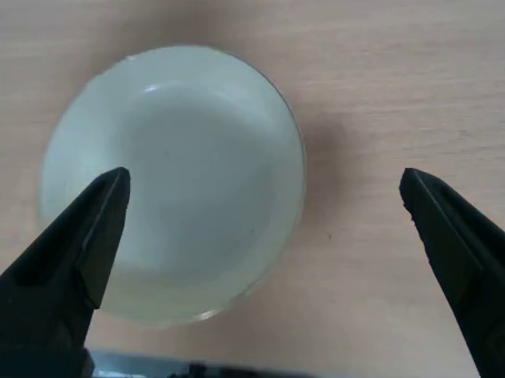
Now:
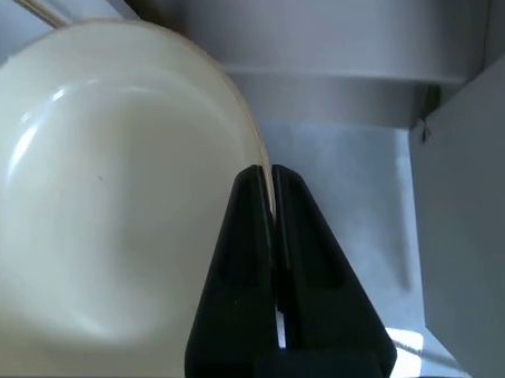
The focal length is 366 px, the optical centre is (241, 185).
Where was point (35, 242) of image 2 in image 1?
out of view
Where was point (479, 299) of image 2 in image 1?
out of view
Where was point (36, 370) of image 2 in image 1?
out of view
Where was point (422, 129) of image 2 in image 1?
hidden
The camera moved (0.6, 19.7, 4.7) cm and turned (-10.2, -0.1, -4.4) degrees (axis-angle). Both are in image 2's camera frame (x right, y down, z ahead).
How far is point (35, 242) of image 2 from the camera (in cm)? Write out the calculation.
Same point in image 1: out of view, so can't triangulate
Estimated depth ≈ 16.7 cm
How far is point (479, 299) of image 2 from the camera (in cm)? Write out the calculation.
Same point in image 1: out of view, so can't triangulate
Estimated depth ≈ 41.9 cm
